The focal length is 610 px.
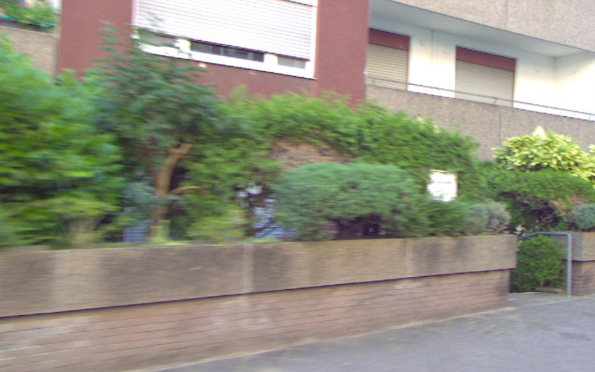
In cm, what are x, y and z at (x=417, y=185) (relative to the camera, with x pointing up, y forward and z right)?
(1, 609, 121)

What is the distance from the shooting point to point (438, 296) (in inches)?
267

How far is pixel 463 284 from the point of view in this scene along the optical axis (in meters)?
7.04

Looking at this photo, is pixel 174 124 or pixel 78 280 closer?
pixel 78 280

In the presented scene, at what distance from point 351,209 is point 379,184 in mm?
412

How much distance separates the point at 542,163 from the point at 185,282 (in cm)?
720

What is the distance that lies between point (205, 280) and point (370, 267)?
1830 millimetres

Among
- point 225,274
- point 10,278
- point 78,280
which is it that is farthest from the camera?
point 225,274

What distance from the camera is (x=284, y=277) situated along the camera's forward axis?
539 centimetres

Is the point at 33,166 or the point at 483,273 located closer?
the point at 33,166

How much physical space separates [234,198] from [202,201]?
1.89 feet

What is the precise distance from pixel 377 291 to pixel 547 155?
4949 millimetres

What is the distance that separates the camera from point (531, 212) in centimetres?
970

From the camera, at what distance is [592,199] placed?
913 centimetres

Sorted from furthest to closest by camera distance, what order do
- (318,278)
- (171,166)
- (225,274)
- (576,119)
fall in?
(576,119)
(171,166)
(318,278)
(225,274)

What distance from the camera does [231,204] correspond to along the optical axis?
5.62 meters

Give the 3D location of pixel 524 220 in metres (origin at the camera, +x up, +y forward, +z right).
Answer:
(-0.52, 9.56, 3.60)

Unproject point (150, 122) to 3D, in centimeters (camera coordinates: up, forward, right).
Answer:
(52, 529, -124)

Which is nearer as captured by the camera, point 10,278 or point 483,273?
point 10,278

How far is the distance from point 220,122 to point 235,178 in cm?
52

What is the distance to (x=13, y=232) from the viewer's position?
15.1ft

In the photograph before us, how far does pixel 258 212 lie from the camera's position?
6.32 meters

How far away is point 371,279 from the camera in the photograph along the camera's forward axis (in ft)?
20.2
